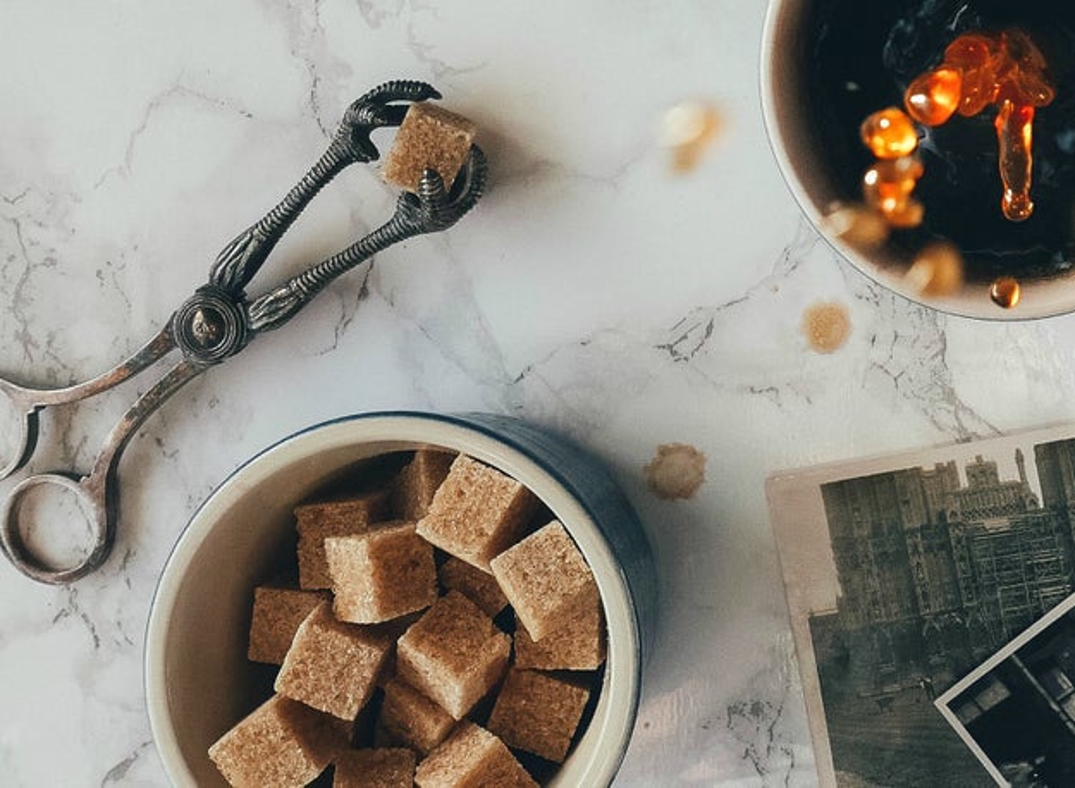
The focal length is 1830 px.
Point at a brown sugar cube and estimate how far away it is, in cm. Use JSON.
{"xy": [453, 654], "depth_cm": 30.1}
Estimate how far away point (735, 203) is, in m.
0.32
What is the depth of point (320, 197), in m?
0.33
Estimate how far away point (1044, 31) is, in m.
0.28
